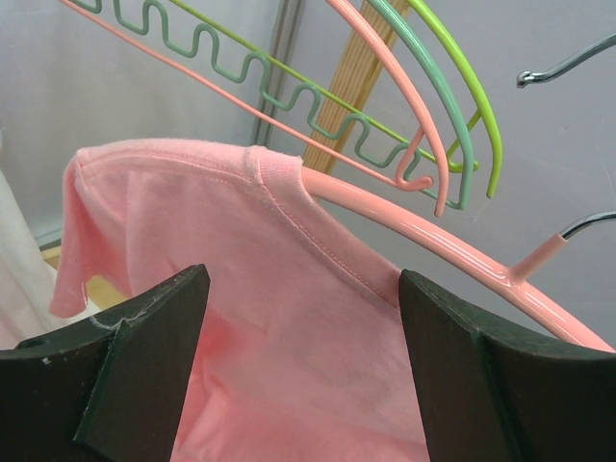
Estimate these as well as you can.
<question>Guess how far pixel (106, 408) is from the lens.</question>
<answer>74 mm</answer>
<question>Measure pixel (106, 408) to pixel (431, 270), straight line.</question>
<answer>642 mm</answer>
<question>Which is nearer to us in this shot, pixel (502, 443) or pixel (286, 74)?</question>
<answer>pixel (502, 443)</answer>
